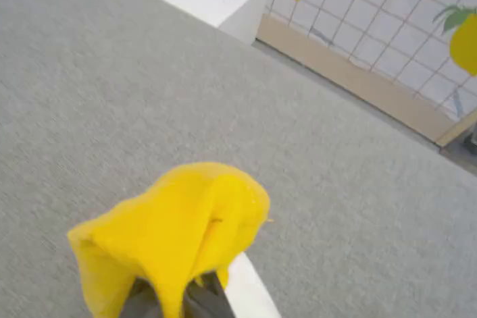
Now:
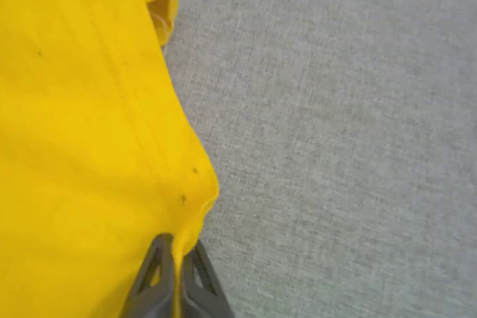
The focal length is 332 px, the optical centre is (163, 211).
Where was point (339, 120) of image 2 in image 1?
[369, 270]
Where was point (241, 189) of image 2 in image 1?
[304, 293]
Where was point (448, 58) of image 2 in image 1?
[444, 252]
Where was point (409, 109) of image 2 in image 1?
[412, 276]
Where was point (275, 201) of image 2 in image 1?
[322, 307]
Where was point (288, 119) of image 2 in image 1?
[339, 260]
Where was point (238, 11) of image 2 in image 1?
[323, 184]
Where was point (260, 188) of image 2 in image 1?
[315, 296]
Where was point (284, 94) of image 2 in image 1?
[341, 244]
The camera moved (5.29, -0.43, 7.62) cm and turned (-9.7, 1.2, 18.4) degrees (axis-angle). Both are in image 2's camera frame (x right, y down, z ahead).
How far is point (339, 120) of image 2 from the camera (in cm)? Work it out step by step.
Same point in image 1: (369, 270)
Lens distortion: small
Corrected for the turn = (369, 270) rotated by (9.7, -1.2, -18.4) degrees = (359, 148)
Parallax in y = 148 - 120 = 28 px
Pixels from centre = 148 - 211 = -63 px
Depth = (focal length × move down - pixels from centre × move ahead) / parallax = (332 × (-0.43) - (-63) × 7.62) / 28 = (-142.76 - (-480.06)) / 28 = 337.3 / 28 = 12.0 cm
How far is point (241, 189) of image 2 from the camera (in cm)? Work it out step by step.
Same point in image 1: (304, 293)
Lens distortion: small
Corrected for the turn = (304, 293) rotated by (9.7, -1.2, -18.4) degrees = (303, 190)
Parallax in x = 303 - 241 = 62 px
Pixels from centre = 303 - 163 = 140 px
Depth = (focal length × move right - pixels from centre × move ahead) / parallax = (332 × 5.29 - 140 × 7.62) / 62 = (1756.28 - 1066.8) / 62 = 689.48 / 62 = 11.1 cm
